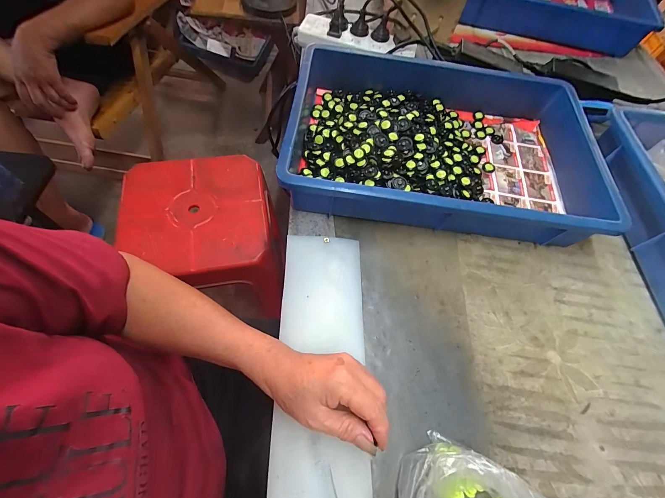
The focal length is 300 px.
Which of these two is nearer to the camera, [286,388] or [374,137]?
[286,388]

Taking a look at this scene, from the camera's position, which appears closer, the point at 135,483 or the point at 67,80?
the point at 135,483

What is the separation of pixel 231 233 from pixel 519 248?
0.478 meters

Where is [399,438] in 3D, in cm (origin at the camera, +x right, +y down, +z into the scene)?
(6.7, 19.1, 30.4)

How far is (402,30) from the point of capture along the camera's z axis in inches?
22.09

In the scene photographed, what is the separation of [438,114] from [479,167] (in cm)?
11.1

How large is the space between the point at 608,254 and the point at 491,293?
19.8cm

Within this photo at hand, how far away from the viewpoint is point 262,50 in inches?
53.72

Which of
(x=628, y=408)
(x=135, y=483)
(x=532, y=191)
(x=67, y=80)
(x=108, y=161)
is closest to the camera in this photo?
(x=135, y=483)

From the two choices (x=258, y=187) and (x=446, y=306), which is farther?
(x=258, y=187)

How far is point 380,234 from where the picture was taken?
16.25 inches

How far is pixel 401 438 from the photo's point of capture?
304 mm

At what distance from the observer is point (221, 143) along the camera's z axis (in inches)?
49.72

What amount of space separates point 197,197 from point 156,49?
2.248 ft

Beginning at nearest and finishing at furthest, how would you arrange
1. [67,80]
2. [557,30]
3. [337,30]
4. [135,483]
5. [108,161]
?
[135,483]
[337,30]
[557,30]
[67,80]
[108,161]

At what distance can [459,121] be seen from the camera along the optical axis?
0.507 meters

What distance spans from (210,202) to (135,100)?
0.554 meters

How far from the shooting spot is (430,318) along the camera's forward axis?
0.365 meters

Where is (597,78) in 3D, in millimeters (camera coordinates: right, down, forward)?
(491, -315, 561)

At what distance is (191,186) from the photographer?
60.8 centimetres

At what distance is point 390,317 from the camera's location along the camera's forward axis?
1.189 feet

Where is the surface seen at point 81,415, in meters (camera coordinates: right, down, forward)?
(-0.165, 0.110, 0.198)

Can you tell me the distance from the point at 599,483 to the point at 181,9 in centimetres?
182.3
